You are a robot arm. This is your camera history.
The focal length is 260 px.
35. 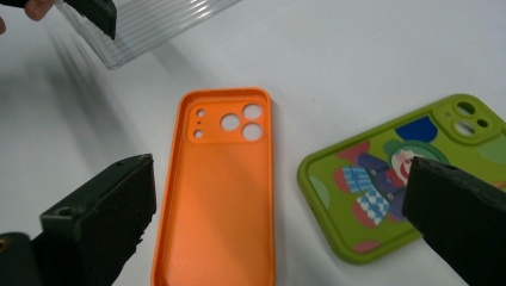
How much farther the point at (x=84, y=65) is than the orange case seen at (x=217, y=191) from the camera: 8.2cm.
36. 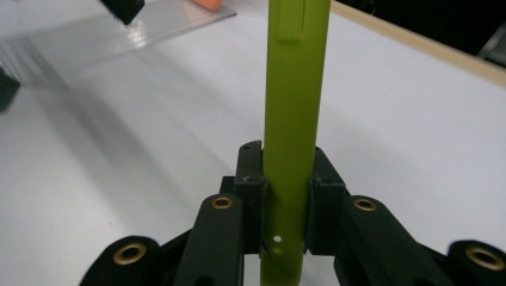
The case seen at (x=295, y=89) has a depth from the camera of 6.9cm.
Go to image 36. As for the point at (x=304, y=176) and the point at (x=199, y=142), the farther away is the point at (x=199, y=142).
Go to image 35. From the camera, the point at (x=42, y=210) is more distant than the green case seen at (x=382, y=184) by 2.8cm.
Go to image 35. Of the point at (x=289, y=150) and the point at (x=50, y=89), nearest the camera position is the point at (x=289, y=150).
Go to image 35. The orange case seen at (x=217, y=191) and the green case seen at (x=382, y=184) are 11.2cm apart.
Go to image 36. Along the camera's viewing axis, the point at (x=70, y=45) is 26.7cm out.
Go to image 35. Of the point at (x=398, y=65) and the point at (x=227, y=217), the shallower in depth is the point at (x=227, y=217).
